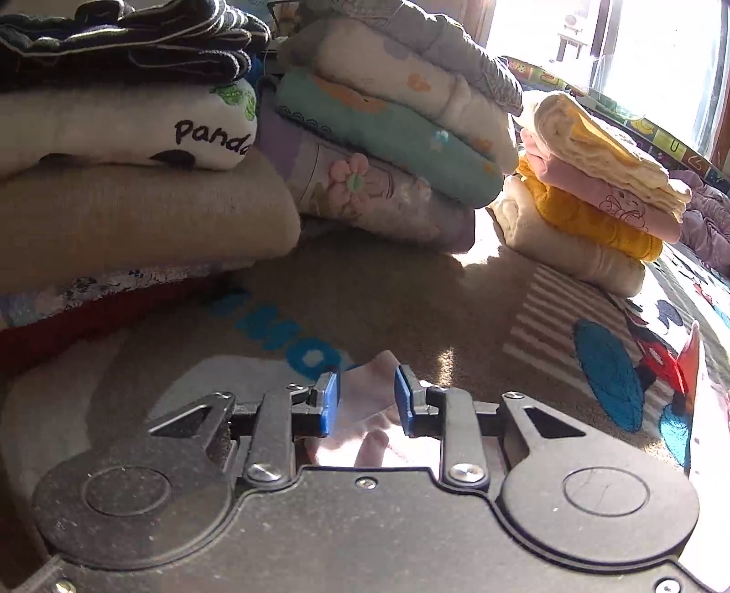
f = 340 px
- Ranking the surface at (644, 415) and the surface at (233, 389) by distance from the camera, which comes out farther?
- The surface at (644, 415).
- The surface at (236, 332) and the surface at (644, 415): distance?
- ~327 millimetres.
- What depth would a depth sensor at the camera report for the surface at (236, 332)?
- ~193 millimetres.
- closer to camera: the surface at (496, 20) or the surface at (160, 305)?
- The surface at (160, 305).
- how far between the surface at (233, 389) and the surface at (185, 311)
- ~68 millimetres.
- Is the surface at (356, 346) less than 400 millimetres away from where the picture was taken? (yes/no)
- Yes.
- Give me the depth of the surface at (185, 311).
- ~194 millimetres.
